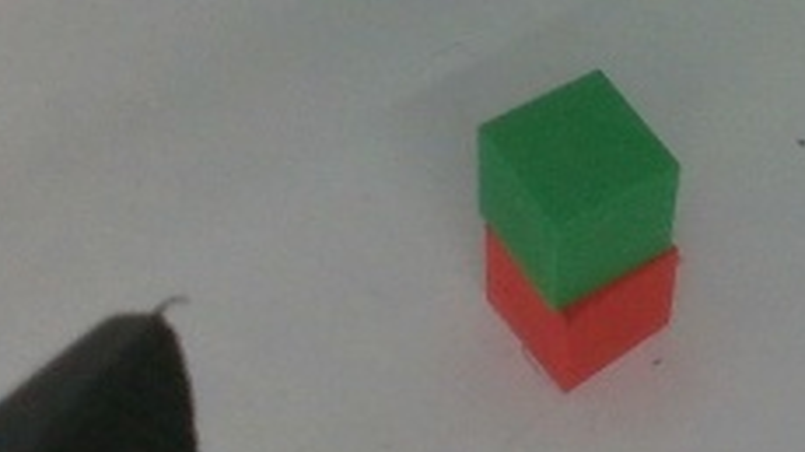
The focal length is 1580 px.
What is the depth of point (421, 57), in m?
0.697
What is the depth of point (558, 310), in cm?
54.7
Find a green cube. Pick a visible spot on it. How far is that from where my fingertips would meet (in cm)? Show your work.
Where the fingertips would meet: at (674, 425), depth ≈ 11.9 cm
Green cube: at (572, 162), depth ≈ 51.8 cm
Ahead = object depth − fingertip depth = 51.8 − 11.9 = 39.9 cm
Right of the fingertips ≈ -2.0 cm
Down from the fingertips ≈ 1.8 cm
Total distance = √(ahead² + right² + down²) = √(39.9² + (-2.0)² + 1.8²) = 40.0 cm
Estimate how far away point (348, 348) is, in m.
0.593
